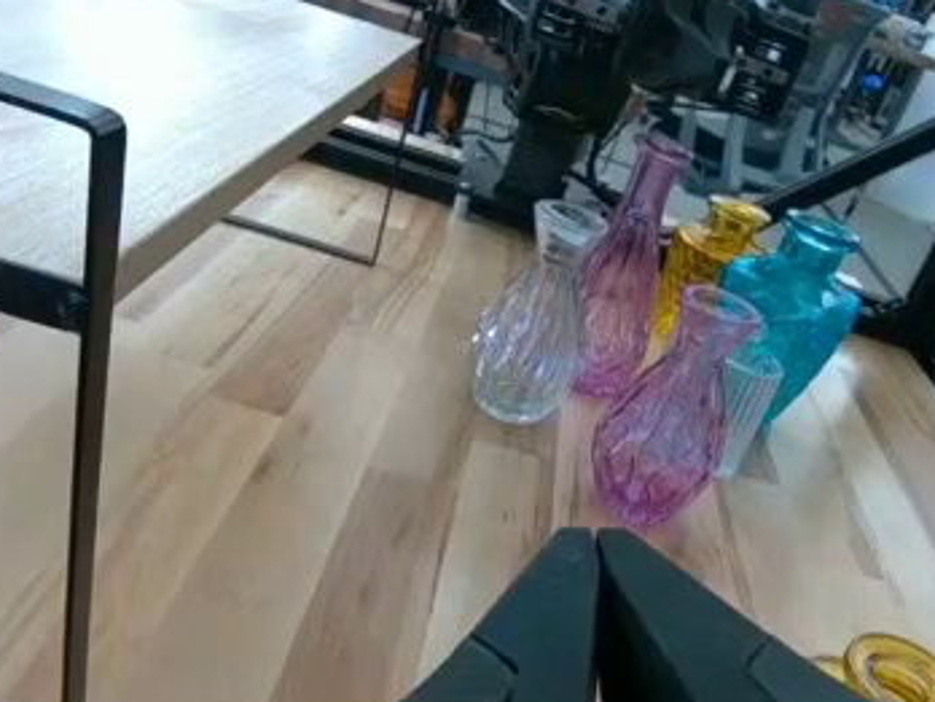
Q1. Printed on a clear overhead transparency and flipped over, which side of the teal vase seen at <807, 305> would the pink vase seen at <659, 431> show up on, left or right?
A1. right

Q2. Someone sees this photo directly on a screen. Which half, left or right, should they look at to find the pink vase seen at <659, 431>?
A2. right

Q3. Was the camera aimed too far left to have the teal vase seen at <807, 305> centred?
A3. yes

